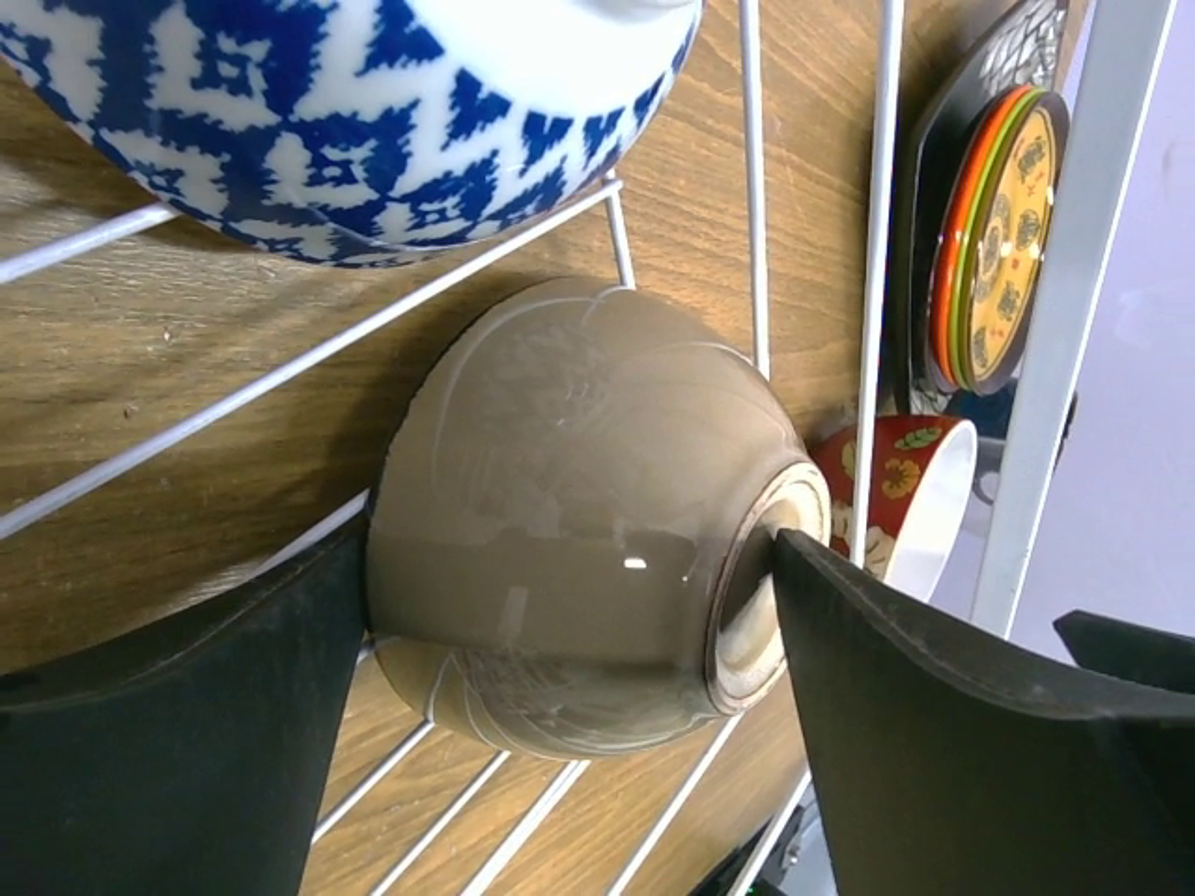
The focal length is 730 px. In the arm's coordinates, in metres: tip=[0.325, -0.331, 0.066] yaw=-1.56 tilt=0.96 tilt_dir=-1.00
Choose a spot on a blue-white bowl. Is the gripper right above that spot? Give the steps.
Blue-white bowl: pixel (329, 131)
Where the gripper would land: (571, 548)
Offset right in the picture ~ -0.044 m
Offset up in the picture ~ 0.078 m
Picture right, in the arm's axes = (cos(yaw), sin(yaw)) = (cos(-1.56), sin(-1.56)) = (0.011, -1.000)
Picture up, in the arm's axes = (-sin(yaw), cos(yaw)) = (1.000, 0.011)
Move = offset right * picture right + offset up * picture up = -0.044 * (0.011, -1.000) + 0.078 * (1.000, 0.011) = (0.078, 0.045) m
New position = tip + move = (0.325, -0.331) + (0.078, 0.045) = (0.403, -0.286) m
Distance to move = sqrt(0.078**2 + 0.045**2) = 0.090 m
Lined up (within 0.02 m)? 0.090 >= 0.02, so no
